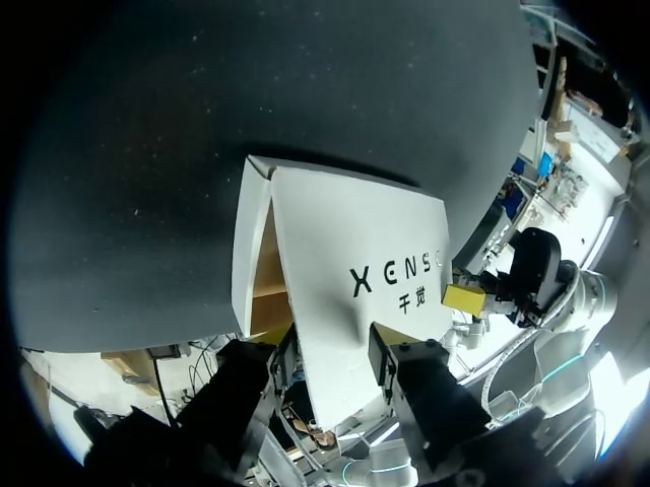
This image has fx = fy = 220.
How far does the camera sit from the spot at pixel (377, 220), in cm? Looking through the camera, the spot at pixel (377, 220) is about 13.8cm away.
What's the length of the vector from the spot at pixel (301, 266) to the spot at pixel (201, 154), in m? The estimated distance from the spot at pixel (201, 154) to the spot at pixel (301, 266) is 0.085m.
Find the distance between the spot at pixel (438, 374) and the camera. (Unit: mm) Relative to the camera, the spot at pixel (438, 374) sits at a depth of 63mm.
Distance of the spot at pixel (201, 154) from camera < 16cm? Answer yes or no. Yes
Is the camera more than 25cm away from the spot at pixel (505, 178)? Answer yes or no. Yes
